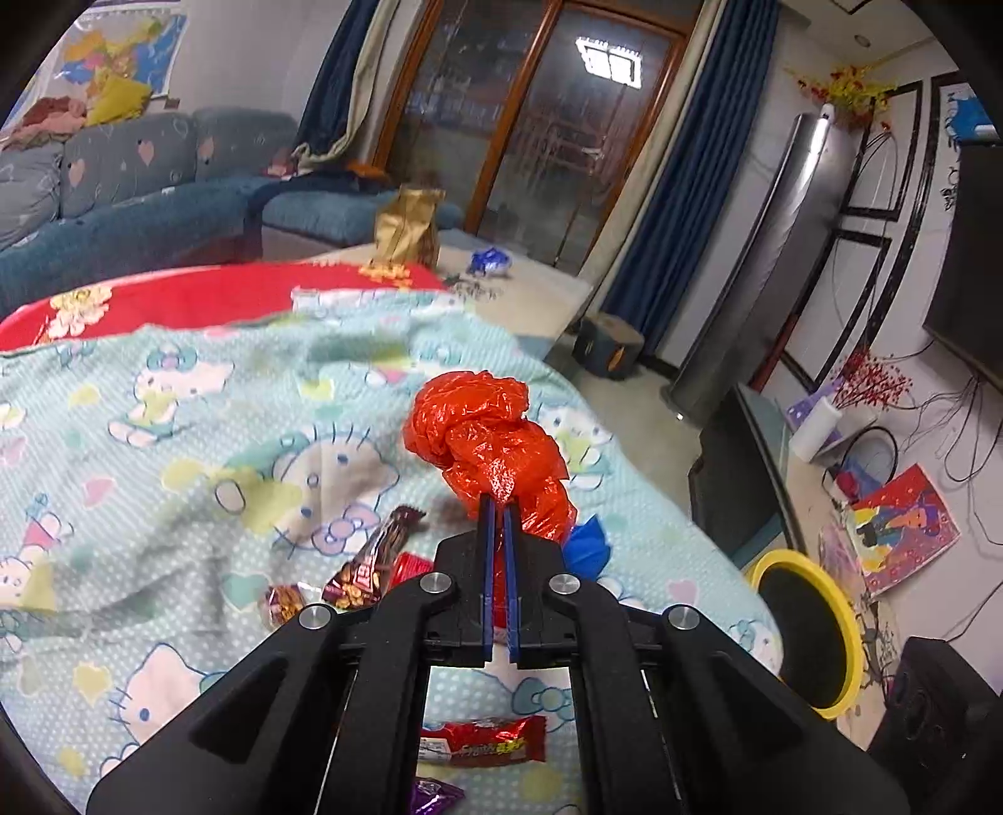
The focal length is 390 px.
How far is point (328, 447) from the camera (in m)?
0.224
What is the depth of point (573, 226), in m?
2.184
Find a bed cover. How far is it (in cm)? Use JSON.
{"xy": [188, 439], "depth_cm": 20.3}
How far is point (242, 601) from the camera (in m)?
0.149
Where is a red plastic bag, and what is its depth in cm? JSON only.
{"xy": [483, 432], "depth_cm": 14.6}
